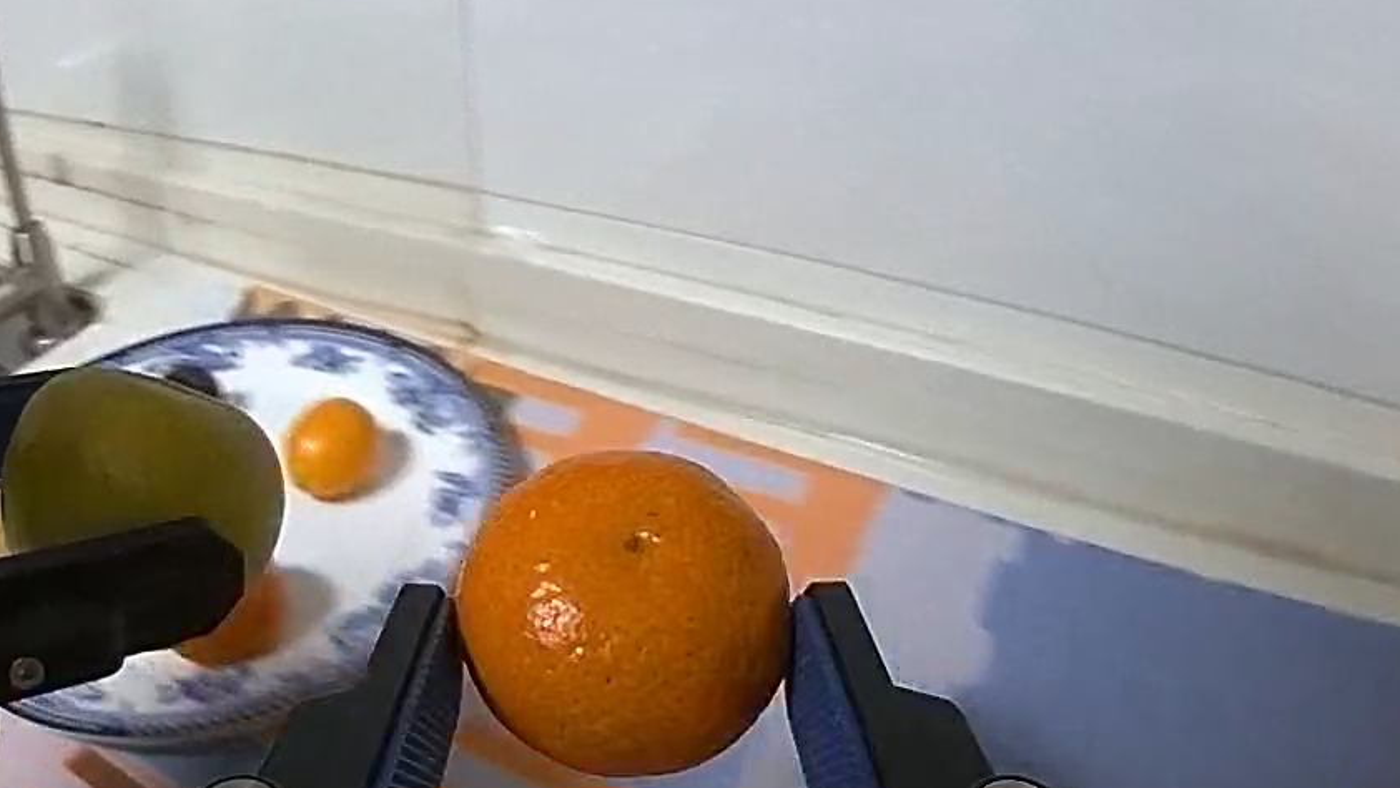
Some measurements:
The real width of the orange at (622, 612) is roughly 3.9cm.
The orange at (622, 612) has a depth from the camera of 10.9cm.
